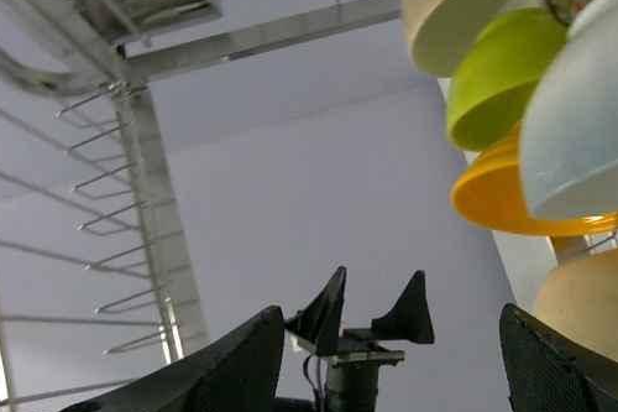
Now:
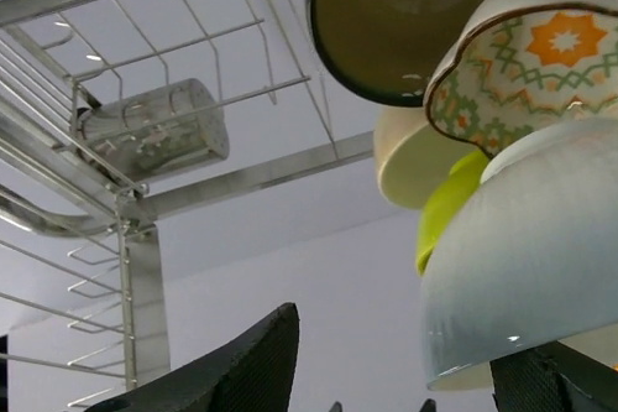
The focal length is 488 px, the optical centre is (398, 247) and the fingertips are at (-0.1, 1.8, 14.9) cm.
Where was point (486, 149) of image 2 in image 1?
[551, 0]
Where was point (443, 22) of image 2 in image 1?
out of view
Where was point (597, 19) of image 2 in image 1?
out of view
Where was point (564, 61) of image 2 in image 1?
out of view
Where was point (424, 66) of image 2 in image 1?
out of view
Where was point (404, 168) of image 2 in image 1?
[437, 30]
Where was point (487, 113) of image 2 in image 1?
out of view
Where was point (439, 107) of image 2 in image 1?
out of view
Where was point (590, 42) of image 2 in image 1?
out of view
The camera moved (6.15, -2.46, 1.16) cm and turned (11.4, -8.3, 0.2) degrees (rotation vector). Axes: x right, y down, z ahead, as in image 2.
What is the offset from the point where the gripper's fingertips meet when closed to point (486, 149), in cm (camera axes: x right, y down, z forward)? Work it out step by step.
Match in image 1: (551, 0)
Lens distortion: small
Corrected for the turn = (551, 0) rotated by (-11.4, 8.3, -0.2) degrees = (617, 102)
Shift in x = 617 - 486 = 131 px
Pixels from centre = 617 - 398 = 219 px
Depth = (focal length * move right - pixels from centre * move ahead) / shift = (488 * 6.15 - 219 * 1.16) / 131 = (3001.2 - 254.04) / 131 = 2747.16 / 131 = 21.0 cm
Right of the camera = (x - centre x) * depth / focal length = (486 - 398) * 21.0 / 488 = 3.8 cm
Down from the camera = (y - centre y) * depth / focal length = (149 - 247) * 21.0 / 488 = -4.2 cm
Offset = (right, down, depth) - fingertips = (3.8, -4.2, 21.0) - (-0.1, 1.8, 14.9) = (3.9, -6.0, 6.1) cm
Between the fingers? no
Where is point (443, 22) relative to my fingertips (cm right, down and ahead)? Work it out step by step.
Match in image 1: out of view, so can't triangulate
Depth: about 23.6 cm
Right of the camera = (x - centre x) * depth / focal length = (443 - 398) * 23.6 / 488 = 2.2 cm
Down from the camera = (y - centre y) * depth / focal length = (22 - 247) * 23.6 / 488 = -10.9 cm
Offset = (right, down, depth) - fingertips = (2.2, -10.9, 23.6) - (-0.1, 1.8, 14.9) = (2.3, -12.7, 8.7) cm
Between the fingers? no
